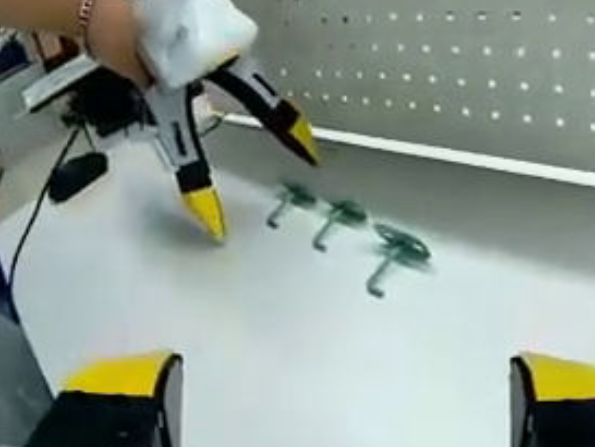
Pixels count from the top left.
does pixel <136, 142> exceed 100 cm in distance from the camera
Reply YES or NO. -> NO
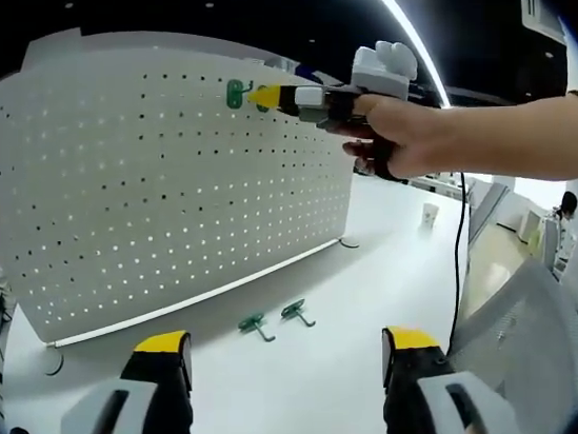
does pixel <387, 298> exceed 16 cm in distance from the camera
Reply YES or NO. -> YES
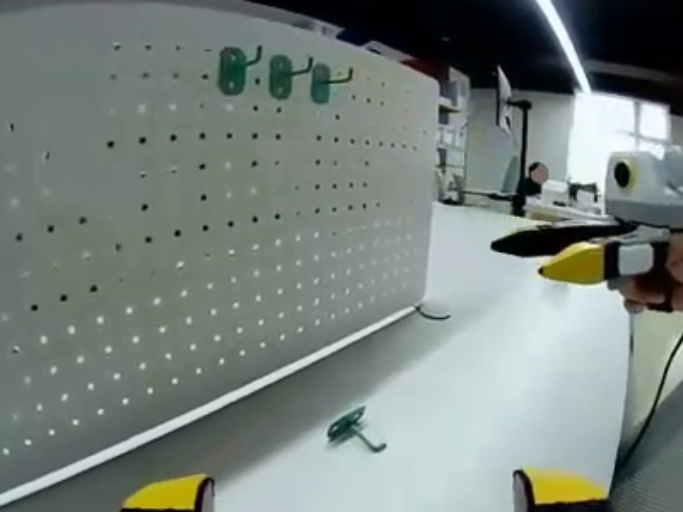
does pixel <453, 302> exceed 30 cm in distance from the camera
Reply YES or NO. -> YES
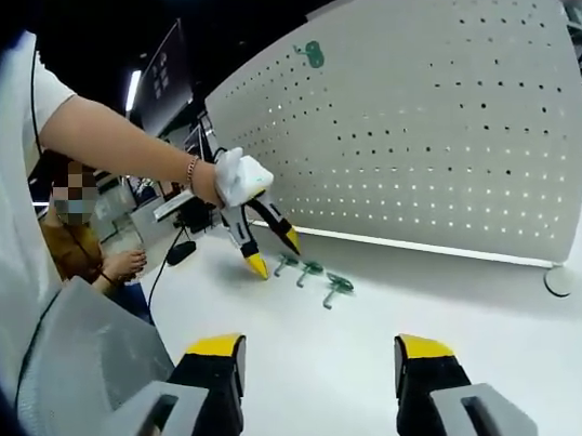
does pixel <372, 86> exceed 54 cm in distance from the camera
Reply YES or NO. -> NO
